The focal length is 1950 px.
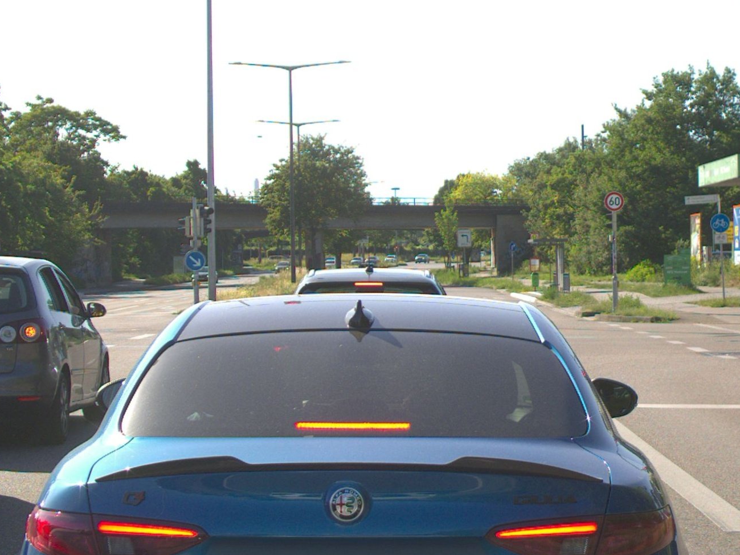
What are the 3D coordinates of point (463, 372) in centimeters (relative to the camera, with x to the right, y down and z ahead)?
(25, 25, 515)

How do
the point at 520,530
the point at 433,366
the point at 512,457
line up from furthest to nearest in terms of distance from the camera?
the point at 433,366, the point at 512,457, the point at 520,530

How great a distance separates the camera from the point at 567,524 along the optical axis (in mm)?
4625

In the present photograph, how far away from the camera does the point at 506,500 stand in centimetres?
458

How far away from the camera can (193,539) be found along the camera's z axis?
4611 mm

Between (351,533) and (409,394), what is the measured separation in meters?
0.53

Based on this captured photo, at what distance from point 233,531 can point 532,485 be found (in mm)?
708

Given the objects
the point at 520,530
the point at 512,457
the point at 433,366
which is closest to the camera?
the point at 520,530

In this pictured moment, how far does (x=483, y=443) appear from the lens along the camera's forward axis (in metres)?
4.84

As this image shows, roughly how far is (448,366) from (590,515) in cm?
71

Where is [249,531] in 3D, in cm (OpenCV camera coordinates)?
(-28, 59, 456)

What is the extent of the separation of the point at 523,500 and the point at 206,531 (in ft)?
2.47

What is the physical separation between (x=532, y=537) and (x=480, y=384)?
519 millimetres

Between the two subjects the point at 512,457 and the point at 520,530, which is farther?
the point at 512,457

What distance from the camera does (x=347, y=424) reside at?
4740mm

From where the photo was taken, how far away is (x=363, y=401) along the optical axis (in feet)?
16.7

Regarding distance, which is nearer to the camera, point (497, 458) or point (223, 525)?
point (223, 525)

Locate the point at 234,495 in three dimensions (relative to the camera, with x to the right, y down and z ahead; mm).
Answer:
(-317, 510, 4600)

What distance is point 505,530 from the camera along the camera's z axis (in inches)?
180

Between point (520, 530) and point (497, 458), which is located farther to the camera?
point (497, 458)

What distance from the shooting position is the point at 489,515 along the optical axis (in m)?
4.60

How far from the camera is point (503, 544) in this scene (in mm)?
4568

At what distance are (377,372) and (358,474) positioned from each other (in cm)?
50
